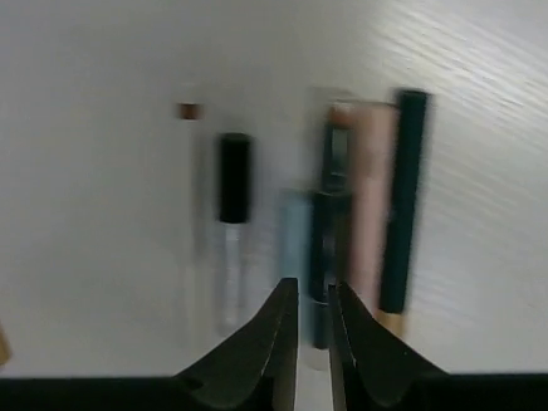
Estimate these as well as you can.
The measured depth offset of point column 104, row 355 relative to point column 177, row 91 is 0.05 m.
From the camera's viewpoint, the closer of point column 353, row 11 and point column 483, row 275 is point column 353, row 11.
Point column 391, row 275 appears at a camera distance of 0.21 m.
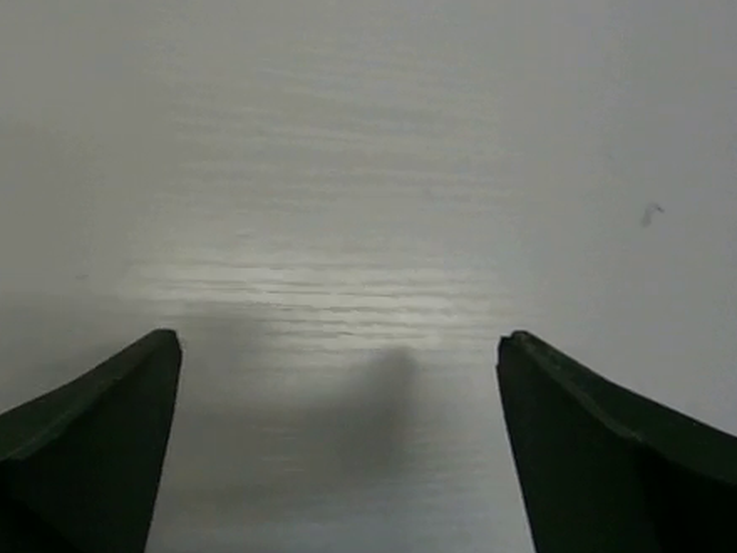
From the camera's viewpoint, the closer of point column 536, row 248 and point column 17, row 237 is point column 17, row 237.
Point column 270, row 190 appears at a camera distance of 0.19 m.
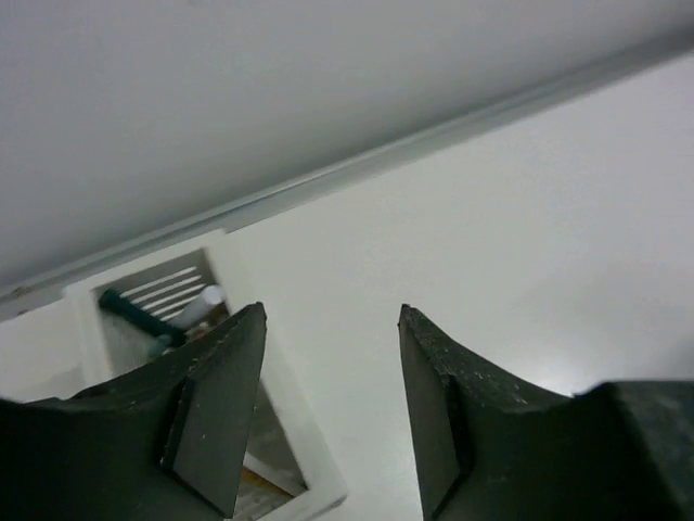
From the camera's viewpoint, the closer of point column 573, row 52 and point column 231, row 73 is point column 231, row 73.
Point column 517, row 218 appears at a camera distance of 0.47 m.
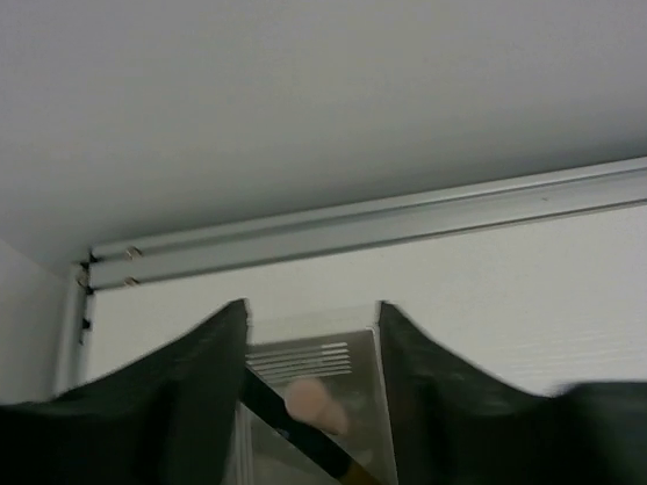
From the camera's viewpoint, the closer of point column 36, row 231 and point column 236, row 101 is point column 236, row 101.
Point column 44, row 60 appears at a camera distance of 0.27 m.
